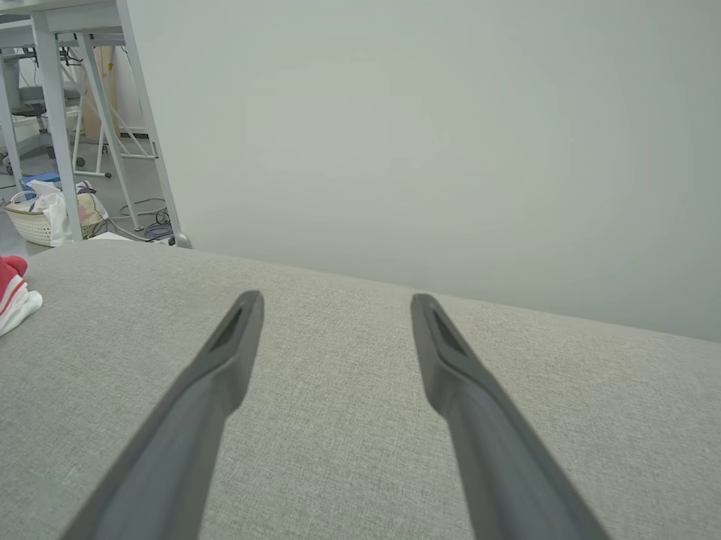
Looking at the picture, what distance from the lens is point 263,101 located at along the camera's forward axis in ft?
2.046

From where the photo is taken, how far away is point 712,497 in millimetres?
247

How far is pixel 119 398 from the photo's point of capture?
287 millimetres

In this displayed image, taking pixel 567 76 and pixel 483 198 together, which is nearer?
pixel 567 76

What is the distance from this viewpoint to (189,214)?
82.0cm

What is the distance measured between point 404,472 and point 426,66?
1.652 feet

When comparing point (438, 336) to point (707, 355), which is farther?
point (707, 355)

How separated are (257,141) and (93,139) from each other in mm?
2404

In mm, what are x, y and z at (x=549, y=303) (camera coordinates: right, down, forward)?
(306, 54, 632)

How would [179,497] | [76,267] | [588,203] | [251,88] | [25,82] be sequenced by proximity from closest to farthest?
1. [179,497]
2. [76,267]
3. [588,203]
4. [251,88]
5. [25,82]

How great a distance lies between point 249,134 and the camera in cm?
66.3

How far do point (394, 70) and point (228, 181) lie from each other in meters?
0.390

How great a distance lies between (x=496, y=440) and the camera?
2.70 inches

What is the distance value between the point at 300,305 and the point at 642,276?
502 mm

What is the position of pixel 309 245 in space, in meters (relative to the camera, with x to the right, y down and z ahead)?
(-0.103, -0.050, 0.742)

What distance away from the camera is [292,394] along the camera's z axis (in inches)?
11.75

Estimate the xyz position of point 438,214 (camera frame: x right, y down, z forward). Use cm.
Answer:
(12.7, -9.1, 62.1)

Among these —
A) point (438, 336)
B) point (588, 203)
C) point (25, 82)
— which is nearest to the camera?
point (438, 336)

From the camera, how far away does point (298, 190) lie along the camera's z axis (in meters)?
0.687

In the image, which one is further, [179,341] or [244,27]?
[244,27]

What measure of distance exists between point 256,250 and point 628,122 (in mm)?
661

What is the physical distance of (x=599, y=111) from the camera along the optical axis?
48.7 centimetres

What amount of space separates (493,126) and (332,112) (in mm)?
244
